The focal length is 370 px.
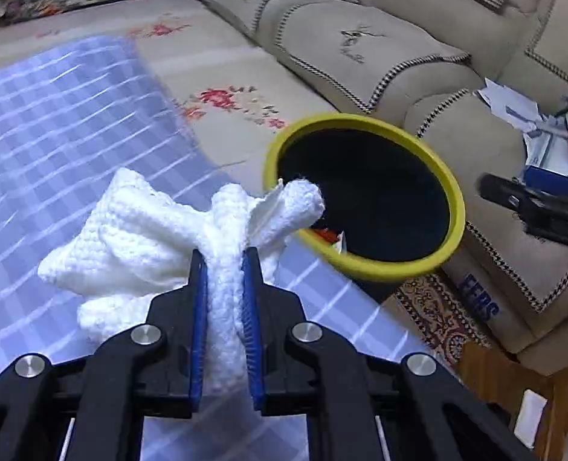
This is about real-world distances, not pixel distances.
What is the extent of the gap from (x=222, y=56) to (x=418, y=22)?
91.0 cm

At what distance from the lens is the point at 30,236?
230mm

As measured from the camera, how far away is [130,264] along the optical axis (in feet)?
0.395

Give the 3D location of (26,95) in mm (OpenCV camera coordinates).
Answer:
(-273, -138, 309)

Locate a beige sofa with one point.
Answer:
[373, 47]

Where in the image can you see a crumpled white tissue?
(186, 252)

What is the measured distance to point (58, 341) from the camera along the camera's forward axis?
193 millimetres

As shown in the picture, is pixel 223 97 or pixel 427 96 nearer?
pixel 427 96

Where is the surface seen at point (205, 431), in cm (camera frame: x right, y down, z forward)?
(-3.9, 11.5, 18.5)

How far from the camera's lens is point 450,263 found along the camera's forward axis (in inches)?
42.96

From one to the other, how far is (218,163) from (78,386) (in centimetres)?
103.7

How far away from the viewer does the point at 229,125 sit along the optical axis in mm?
1178

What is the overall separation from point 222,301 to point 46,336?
15.6 cm

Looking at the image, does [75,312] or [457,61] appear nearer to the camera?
[75,312]

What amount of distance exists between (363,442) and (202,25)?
2.009m

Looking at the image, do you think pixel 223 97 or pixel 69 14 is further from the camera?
pixel 69 14

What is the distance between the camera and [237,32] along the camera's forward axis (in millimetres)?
1672

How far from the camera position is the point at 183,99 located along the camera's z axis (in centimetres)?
124.1

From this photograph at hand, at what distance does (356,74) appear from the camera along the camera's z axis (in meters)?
1.127

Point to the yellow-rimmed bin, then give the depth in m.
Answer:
[452,198], 0.408 m

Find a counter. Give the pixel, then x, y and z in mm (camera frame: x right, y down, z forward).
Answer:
[29,150], at (-232, -68, 278)
